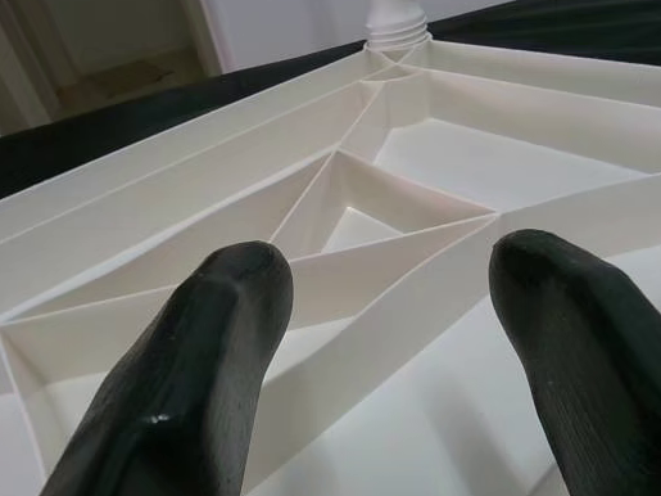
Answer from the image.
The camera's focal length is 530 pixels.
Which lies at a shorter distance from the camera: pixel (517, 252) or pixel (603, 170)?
Pixel (517, 252), it seems.
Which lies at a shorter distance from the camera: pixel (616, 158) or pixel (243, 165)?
Pixel (616, 158), it seems.
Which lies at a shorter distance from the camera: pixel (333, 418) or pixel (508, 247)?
Pixel (508, 247), it seems.
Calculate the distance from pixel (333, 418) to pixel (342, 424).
Around 3 mm.
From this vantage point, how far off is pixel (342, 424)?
The camera is 164 mm from pixel (342, 424).
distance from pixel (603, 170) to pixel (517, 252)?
approx 186 mm
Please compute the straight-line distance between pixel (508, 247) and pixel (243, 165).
Roughly 229 mm.
